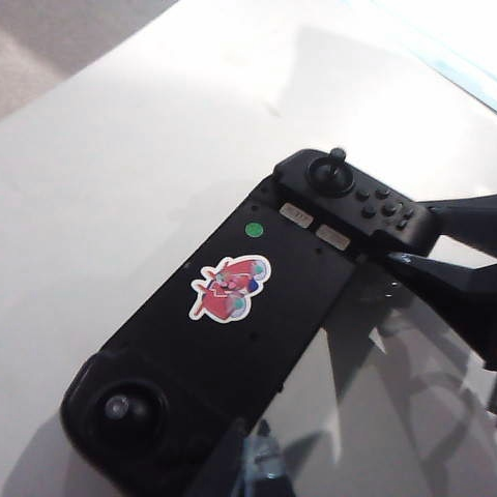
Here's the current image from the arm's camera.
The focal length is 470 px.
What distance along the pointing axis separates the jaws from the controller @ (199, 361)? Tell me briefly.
It's 10.9cm.

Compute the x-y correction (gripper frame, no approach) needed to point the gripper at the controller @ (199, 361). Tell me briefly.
It's 3.8cm left and 7.9cm down.

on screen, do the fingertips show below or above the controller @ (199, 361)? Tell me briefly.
In the image, the fingertips are below the controller @ (199, 361).

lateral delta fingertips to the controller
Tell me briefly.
Looks like 3.8cm left.

